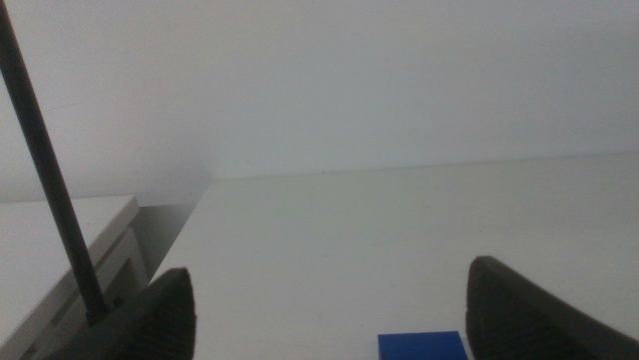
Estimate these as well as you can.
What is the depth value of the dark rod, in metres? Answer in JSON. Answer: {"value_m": 0.358}
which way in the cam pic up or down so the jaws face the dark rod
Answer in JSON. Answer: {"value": "up"}
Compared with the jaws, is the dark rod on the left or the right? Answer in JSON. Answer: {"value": "left"}
